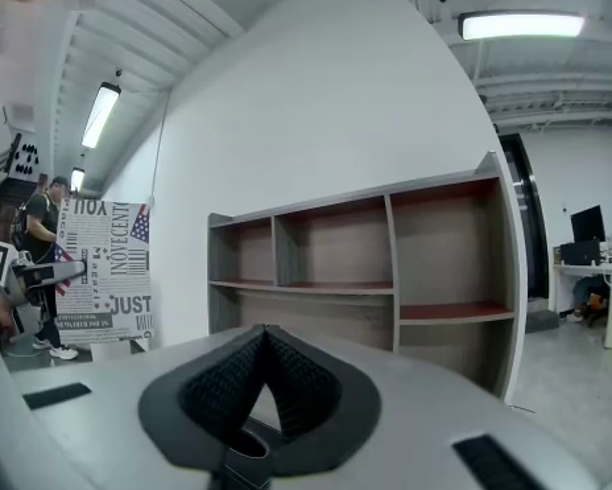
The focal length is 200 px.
How far apart, point to point, are the surface at column 273, row 56 and the point at column 104, row 270?
121.6 centimetres
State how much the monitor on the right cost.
Can't tell from the photo.
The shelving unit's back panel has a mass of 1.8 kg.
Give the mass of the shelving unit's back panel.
The back panel has a mass of 1.8 kg.
distance from camera to the surface at column 420, row 105?
52.1 centimetres
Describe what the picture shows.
A wide-angle view past a dark gripper shows a mostly empty grey shelving unit with reddish shelves against a white wall, with a person standing at the left and a desk with a monitor at the right.
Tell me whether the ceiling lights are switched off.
No, they're on.
ok so the point at column 104, row 270 and the surface at column 186, row 70, which one is further away from the camera in this shot
The surface at column 186, row 70
